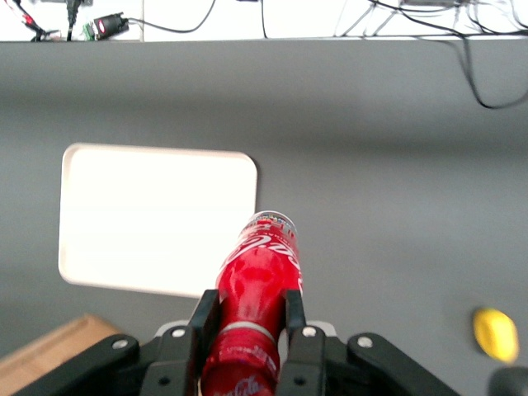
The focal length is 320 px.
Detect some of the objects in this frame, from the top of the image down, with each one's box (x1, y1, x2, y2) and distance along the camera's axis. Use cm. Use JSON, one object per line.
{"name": "black cable connector", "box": [83, 12, 129, 40], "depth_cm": 59.2}
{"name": "white rectangular tray", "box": [59, 144, 257, 297], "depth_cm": 59.6}
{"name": "yellow lemon", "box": [473, 308, 519, 363], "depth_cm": 51.0}
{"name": "brown wooden box", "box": [0, 314, 121, 396], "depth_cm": 45.5}

